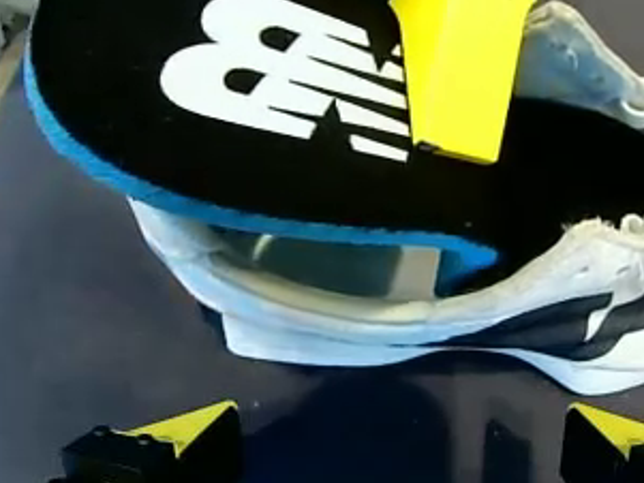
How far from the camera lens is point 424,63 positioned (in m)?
0.076

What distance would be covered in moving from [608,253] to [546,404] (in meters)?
0.118

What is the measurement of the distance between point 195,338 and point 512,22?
0.181 meters

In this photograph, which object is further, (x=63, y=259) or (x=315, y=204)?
(x=63, y=259)

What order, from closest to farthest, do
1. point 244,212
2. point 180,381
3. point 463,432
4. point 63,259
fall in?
point 244,212, point 463,432, point 180,381, point 63,259

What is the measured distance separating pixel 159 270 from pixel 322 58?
170 millimetres

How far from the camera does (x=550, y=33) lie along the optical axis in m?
0.092

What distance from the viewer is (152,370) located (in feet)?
0.654

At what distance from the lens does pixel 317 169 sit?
0.066 m

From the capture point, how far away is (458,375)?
18.1 centimetres

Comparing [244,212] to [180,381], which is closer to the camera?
[244,212]

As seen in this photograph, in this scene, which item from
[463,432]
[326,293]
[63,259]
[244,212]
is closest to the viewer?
[244,212]

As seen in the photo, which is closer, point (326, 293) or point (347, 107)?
point (347, 107)

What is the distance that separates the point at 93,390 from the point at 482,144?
0.213 metres

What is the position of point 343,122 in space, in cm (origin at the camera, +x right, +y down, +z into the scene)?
(0.3, -1.9, 7.0)

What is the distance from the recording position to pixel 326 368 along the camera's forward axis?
19.0 cm

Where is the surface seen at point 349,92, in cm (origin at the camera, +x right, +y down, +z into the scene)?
(0.4, -2.5, 7.3)

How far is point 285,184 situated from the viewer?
6.3cm

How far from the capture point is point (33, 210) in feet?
0.786

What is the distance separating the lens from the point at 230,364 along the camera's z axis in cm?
19.6

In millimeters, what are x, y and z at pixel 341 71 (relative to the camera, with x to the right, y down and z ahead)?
(3, -29, 73)

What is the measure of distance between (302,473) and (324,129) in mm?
160

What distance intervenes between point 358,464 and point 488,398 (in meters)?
0.063
